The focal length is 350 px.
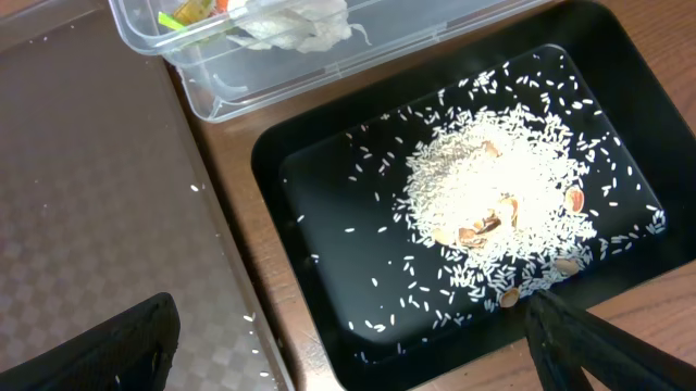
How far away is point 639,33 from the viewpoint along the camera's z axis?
0.280m

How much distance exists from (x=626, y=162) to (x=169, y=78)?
1.191 ft

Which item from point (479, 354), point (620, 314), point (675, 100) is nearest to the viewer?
point (479, 354)

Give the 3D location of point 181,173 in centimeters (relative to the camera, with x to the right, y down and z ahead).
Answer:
(-12.9, -1.7, 27.8)

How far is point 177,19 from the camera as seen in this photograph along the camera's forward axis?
20.6 centimetres

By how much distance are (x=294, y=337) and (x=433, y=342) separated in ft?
0.322

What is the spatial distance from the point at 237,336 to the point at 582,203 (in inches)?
10.57

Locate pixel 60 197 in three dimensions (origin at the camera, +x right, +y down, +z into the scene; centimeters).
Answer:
(-22.8, 0.2, 28.0)

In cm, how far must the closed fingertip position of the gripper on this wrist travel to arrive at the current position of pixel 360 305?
16.4

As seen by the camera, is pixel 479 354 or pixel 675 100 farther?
pixel 675 100

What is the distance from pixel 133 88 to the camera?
29.3 cm

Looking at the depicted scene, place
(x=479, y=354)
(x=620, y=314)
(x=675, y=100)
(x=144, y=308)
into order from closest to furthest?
(x=144, y=308)
(x=479, y=354)
(x=620, y=314)
(x=675, y=100)

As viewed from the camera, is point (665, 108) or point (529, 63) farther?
point (529, 63)

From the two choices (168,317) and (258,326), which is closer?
(168,317)

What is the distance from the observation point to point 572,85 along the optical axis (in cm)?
27.1

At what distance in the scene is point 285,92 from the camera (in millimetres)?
283

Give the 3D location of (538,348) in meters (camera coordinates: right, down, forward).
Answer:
(0.047, 0.037, 0.084)

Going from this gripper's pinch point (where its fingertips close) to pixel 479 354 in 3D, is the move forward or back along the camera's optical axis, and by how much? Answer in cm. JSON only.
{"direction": "forward", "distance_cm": 11.7}

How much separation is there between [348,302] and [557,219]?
162mm

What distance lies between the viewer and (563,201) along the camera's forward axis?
256 mm

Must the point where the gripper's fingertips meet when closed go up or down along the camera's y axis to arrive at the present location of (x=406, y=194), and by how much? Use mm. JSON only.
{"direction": "up", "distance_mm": 34}

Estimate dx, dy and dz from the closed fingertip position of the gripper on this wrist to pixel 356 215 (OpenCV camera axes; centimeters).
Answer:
(0.9, -1.9, 16.8)

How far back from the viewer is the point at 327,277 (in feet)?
0.840

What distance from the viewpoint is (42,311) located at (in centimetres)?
26.5

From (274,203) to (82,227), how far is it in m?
0.156

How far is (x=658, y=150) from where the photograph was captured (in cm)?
24.2
